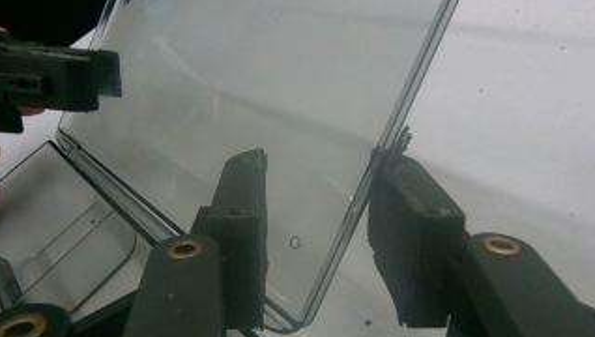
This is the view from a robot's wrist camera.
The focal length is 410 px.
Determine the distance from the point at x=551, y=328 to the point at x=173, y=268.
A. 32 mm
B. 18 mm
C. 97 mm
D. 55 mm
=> D
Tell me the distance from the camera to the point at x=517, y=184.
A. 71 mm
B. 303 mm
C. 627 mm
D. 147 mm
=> D
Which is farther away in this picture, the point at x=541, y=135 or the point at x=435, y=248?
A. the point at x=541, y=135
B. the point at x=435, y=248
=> A
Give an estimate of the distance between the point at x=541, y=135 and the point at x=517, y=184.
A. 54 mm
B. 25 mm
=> B
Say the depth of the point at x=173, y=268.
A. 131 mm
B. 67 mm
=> B
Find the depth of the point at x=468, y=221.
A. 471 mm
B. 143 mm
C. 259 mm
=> B
